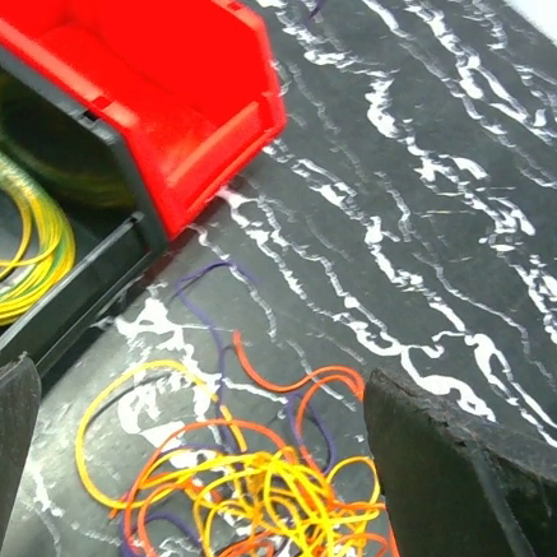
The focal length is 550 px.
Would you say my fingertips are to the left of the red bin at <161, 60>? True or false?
false
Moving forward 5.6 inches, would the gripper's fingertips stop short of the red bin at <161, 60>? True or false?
true
